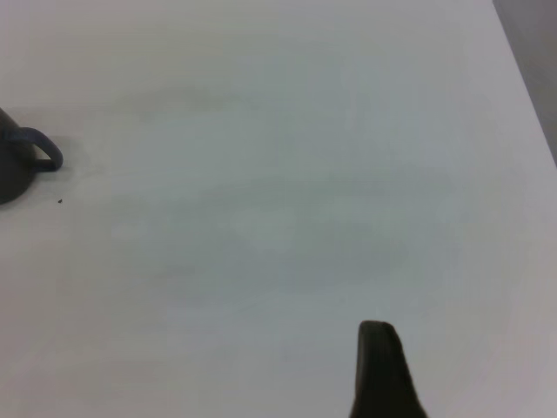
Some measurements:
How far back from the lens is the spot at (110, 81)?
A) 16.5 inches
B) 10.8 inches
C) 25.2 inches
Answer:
C
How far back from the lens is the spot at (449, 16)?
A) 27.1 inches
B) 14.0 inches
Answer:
A
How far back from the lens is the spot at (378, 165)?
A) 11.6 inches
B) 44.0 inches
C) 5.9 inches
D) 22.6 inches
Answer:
D
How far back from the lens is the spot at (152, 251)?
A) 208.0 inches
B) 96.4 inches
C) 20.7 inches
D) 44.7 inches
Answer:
C
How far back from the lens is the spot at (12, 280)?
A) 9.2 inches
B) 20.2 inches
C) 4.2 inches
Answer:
B
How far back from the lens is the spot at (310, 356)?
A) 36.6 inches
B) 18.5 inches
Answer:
B
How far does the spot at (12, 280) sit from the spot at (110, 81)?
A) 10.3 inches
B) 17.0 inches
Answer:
A
